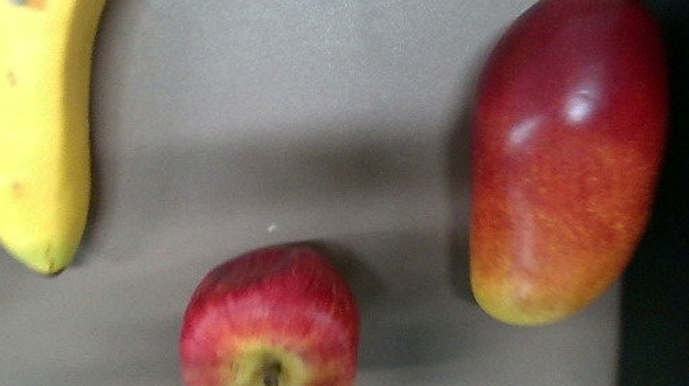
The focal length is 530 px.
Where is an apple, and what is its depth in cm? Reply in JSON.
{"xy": [269, 340], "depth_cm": 17.7}
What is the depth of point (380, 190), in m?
0.225
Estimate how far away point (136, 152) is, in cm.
22.2
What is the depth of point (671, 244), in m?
0.193
